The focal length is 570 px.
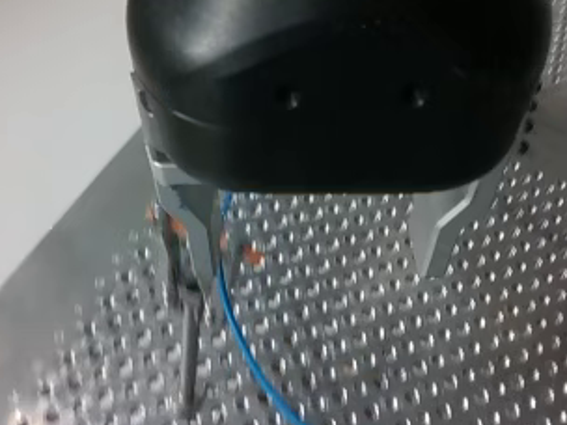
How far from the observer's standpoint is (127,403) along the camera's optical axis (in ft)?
1.033

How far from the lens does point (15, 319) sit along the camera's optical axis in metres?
0.333

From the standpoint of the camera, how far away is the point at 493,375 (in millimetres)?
360

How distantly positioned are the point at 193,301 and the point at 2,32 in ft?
1.240

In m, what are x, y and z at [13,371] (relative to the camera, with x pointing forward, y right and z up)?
(0.315, -0.152, -0.090)

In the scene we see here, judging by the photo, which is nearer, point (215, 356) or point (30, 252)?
point (215, 356)

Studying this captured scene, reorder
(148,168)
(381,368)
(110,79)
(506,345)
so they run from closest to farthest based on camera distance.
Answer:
(381,368) → (506,345) → (148,168) → (110,79)

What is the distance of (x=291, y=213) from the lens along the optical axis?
411 millimetres

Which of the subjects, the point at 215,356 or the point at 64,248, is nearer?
the point at 215,356

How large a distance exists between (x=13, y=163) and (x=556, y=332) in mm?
396

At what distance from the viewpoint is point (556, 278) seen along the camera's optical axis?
41.5cm

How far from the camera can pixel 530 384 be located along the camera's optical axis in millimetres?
360

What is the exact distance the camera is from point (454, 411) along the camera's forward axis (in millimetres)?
342

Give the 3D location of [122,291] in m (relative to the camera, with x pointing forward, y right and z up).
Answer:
(0.354, -0.102, -0.050)

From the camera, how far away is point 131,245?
37.5 centimetres

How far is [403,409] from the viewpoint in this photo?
0.338m

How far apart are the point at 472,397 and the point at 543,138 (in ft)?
0.863

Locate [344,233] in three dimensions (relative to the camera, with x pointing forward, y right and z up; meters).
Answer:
(0.408, 0.044, -0.015)

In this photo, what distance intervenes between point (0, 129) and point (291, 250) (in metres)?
0.235

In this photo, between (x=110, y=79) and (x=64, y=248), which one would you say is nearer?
(x=64, y=248)

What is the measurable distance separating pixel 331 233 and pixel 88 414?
0.647 feet

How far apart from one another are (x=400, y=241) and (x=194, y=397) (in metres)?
0.184

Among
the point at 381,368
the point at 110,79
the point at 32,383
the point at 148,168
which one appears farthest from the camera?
the point at 110,79
